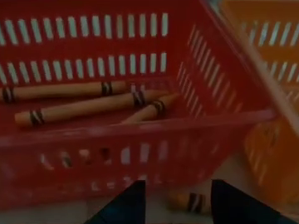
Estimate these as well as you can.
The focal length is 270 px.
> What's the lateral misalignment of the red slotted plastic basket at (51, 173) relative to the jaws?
4.9 centimeters left
